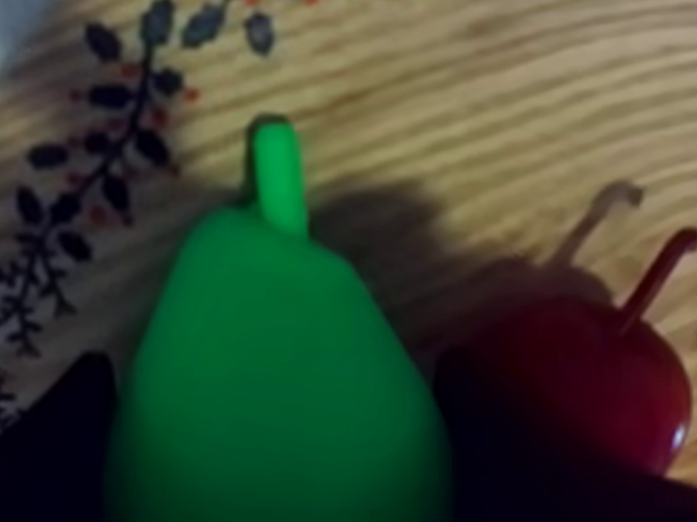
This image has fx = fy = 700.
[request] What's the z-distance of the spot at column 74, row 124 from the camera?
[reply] 4.7 inches.
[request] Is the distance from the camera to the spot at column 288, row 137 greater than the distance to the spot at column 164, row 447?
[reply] Yes.
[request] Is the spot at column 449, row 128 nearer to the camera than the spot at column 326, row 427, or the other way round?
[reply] The spot at column 326, row 427.
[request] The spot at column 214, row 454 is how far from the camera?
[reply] 4.2 inches.
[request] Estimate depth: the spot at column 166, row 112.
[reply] 4.9 inches.
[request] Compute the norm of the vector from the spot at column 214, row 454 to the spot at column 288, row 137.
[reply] 2.4 inches.
